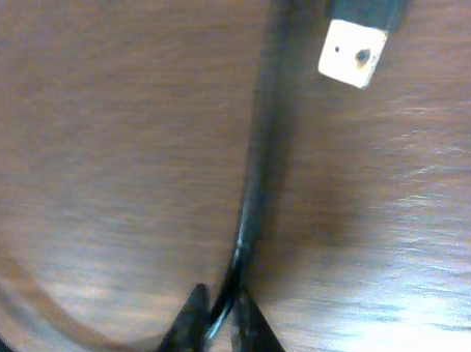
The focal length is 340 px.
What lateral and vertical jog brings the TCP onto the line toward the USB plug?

3.5cm to the right, 7.4cm up

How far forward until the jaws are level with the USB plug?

2.2cm

